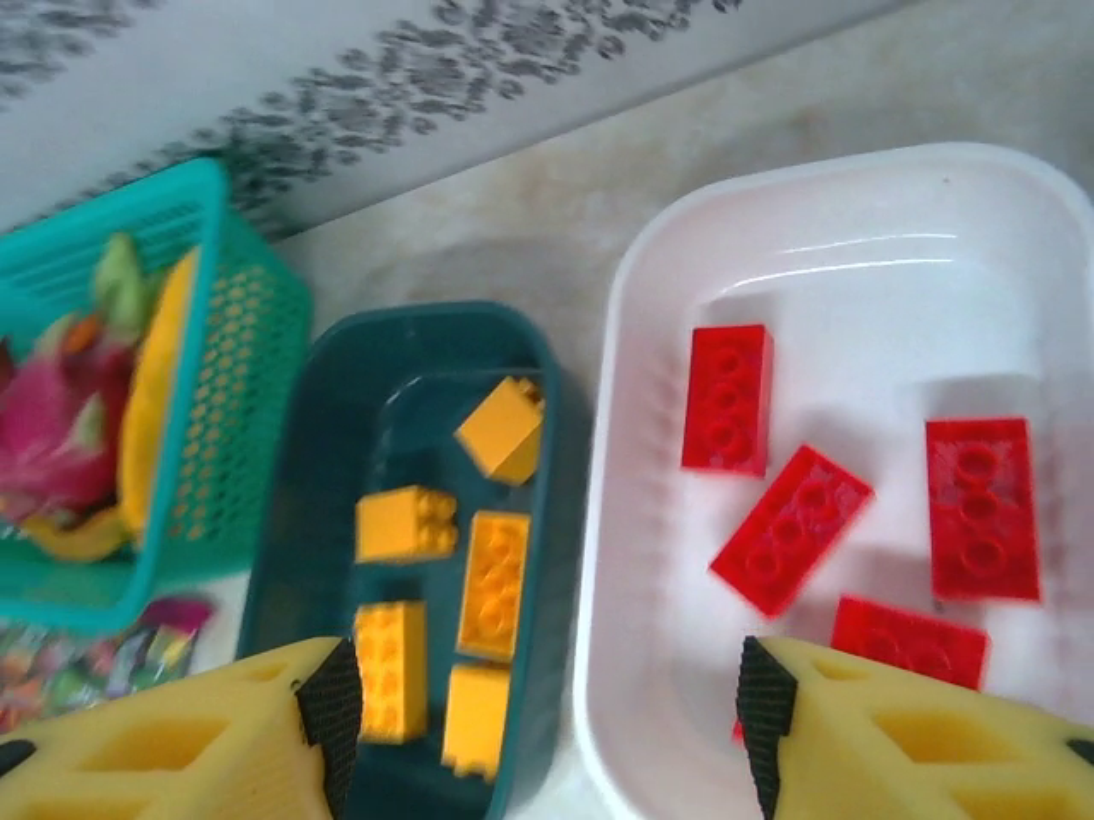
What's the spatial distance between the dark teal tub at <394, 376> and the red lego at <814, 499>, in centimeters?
23.9 centimeters
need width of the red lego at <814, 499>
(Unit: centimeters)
About 3.0 centimeters, judging by the image.
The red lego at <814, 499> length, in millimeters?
It's 62 millimeters long.
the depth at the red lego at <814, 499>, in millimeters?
Looks like 261 millimeters.
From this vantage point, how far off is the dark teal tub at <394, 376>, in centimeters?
Roughly 39.1 centimeters.
